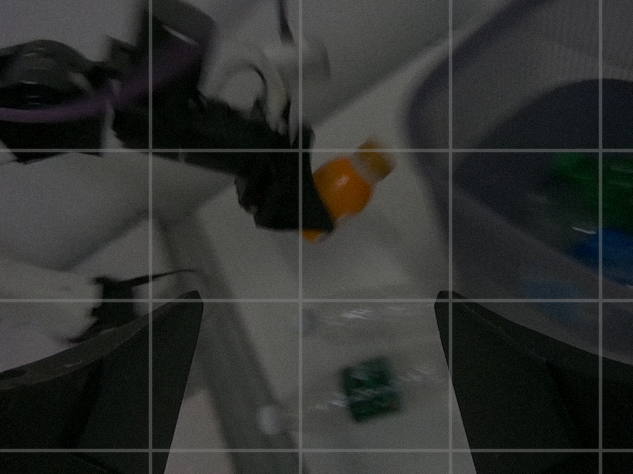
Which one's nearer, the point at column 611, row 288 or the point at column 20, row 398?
Weighing the point at column 611, row 288 against the point at column 20, row 398 for camera distance, the nearer is the point at column 20, row 398.
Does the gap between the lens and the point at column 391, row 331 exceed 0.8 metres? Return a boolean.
False
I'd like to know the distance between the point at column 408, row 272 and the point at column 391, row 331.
In the real scene, the point at column 408, row 272 and the point at column 391, row 331 are separated by 0.086 metres, point to point.
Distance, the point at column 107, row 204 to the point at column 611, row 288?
The actual distance between the point at column 107, row 204 and the point at column 611, row 288 is close to 0.820 metres.
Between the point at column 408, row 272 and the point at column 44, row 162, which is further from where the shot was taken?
For the point at column 44, row 162 versus the point at column 408, row 272, the deeper object is the point at column 44, row 162.
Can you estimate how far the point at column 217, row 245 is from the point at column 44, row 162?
Between the point at column 44, row 162 and the point at column 217, row 245, the distance is 0.332 metres.
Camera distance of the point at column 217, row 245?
In this image, the depth of the point at column 217, row 245 is roughly 0.696 metres.
